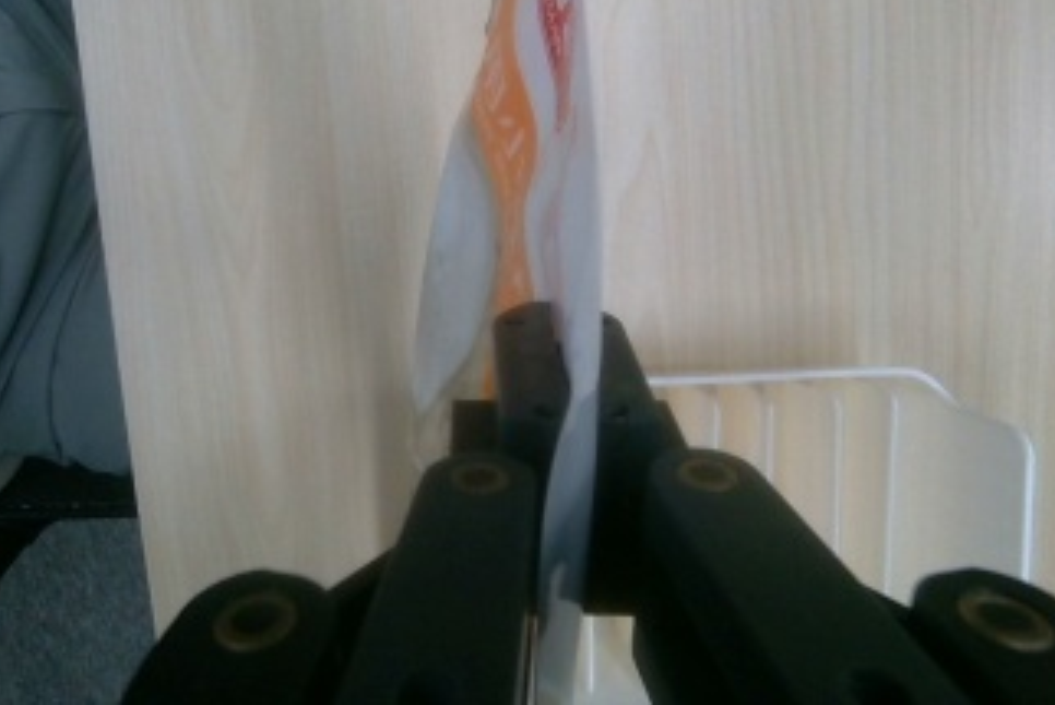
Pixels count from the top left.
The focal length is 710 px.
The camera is 34.0 centimetres above the table.
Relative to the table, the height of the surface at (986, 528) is 7.9 centimetres.
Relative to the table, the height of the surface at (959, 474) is 6.8 centimetres.
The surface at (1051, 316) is 0.0 centimetres above the table.
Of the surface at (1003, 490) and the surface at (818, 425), the surface at (1003, 490) is higher.
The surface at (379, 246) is 0.0 centimetres above the table.
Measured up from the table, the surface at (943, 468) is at 6.1 centimetres.
